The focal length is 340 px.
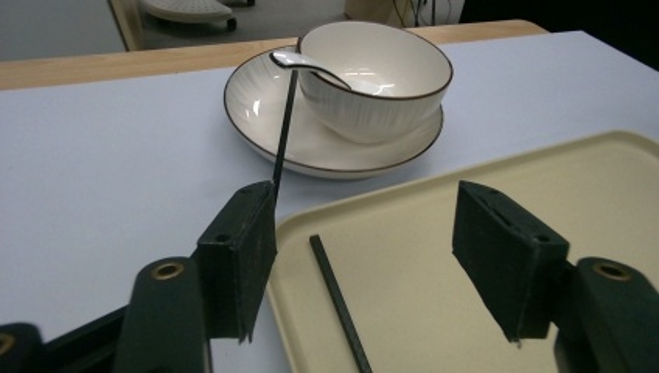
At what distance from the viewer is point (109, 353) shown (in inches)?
2.38

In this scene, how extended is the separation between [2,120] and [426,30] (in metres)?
0.51

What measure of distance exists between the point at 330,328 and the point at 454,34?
0.49 meters

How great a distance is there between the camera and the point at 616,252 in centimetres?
23.7

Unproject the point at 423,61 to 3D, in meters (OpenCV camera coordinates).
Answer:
(0.076, -0.102, 0.275)

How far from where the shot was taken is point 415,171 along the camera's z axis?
273 mm

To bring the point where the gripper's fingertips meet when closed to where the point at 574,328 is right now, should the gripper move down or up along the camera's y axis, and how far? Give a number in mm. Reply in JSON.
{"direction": "down", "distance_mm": 20}

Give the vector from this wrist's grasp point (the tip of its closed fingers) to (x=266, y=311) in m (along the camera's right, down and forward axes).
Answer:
(-0.045, 0.062, 0.074)

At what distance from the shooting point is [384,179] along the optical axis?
26.4cm

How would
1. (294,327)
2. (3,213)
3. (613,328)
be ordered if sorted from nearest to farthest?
(613,328)
(294,327)
(3,213)

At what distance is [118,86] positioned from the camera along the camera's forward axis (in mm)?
314

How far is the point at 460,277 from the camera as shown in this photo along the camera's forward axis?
0.21 meters

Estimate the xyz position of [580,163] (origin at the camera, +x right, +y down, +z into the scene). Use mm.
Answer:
(224, -20, 299)

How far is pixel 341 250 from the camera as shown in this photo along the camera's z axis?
21.4cm

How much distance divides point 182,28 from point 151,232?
1.74 metres

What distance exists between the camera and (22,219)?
0.690 feet

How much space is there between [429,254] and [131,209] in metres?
0.20

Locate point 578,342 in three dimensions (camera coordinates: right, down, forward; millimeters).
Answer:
(47, 30, 63)

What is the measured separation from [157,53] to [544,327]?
1.482ft

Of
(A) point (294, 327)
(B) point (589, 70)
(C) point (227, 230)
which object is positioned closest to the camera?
(C) point (227, 230)

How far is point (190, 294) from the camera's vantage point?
2.37 inches

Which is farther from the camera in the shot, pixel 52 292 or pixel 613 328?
pixel 52 292

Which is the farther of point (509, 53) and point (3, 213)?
point (509, 53)

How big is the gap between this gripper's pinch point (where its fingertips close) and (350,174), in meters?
0.11

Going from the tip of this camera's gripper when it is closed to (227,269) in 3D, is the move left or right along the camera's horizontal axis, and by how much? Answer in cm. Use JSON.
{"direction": "left", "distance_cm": 3.1}

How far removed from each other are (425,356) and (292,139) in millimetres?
182
